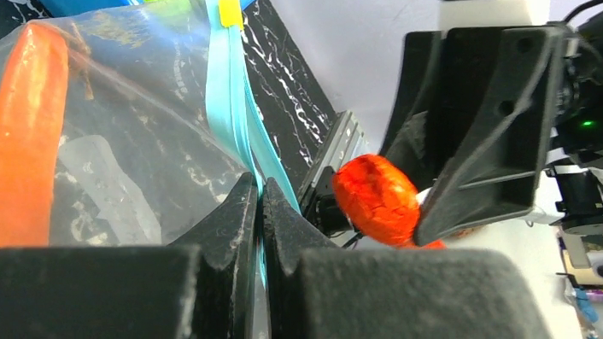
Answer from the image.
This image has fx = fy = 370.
* **the orange toy at 375,191 width estimate (centimeters):** 4.5
* **the orange toy at 375,191 camera distance (centimeters):** 17.4
